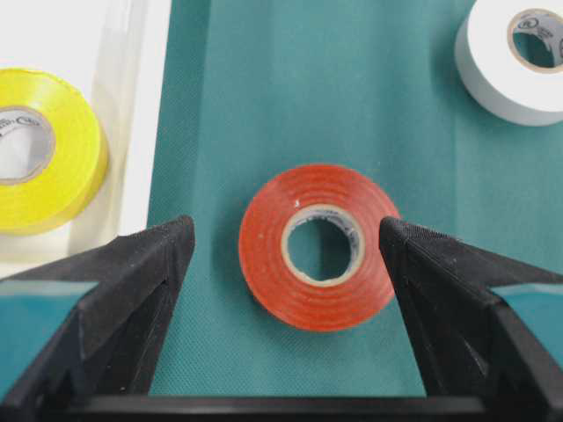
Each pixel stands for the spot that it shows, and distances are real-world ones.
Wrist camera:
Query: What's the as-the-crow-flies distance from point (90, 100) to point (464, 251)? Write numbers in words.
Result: Twenty-one centimetres.
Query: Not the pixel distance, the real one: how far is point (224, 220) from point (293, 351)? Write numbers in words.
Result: Seven centimetres.
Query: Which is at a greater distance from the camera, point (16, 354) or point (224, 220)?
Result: Point (224, 220).
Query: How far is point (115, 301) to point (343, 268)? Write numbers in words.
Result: Sixteen centimetres.
